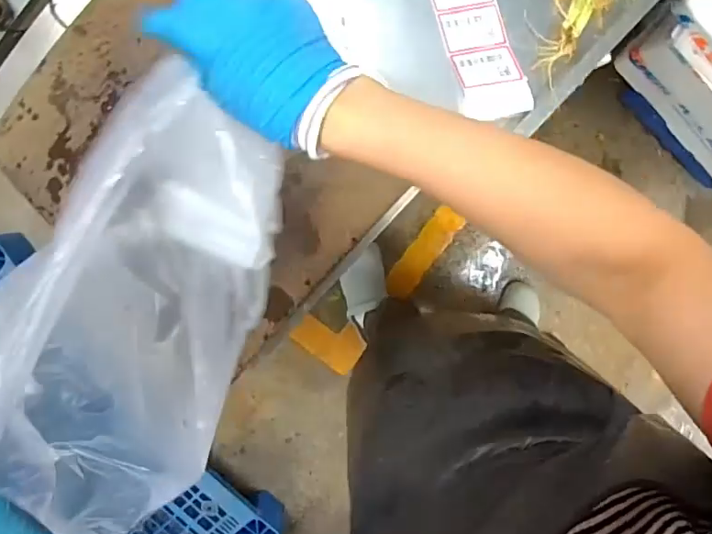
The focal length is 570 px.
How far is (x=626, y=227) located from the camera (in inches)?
12.00

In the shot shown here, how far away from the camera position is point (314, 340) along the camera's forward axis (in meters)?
1.42

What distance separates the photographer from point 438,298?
59.81 inches

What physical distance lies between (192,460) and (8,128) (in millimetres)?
687

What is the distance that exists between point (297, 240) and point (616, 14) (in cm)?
53.8

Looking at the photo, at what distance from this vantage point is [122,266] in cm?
61.7

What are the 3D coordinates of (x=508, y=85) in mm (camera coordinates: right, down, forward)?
(160, -196, 571)

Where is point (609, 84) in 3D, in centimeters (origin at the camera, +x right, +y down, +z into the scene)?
(65.1, -48.7, 132.0)

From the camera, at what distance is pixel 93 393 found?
60.3 cm

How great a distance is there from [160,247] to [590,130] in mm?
1203

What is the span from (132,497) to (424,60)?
559 millimetres

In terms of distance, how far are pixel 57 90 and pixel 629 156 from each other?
1.37 meters

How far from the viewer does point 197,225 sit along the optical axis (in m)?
0.35

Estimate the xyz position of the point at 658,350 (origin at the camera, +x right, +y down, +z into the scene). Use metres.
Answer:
(0.170, 0.047, 0.284)

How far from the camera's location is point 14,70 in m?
0.88

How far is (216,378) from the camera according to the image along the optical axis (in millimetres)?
508

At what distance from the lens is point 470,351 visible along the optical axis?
727mm
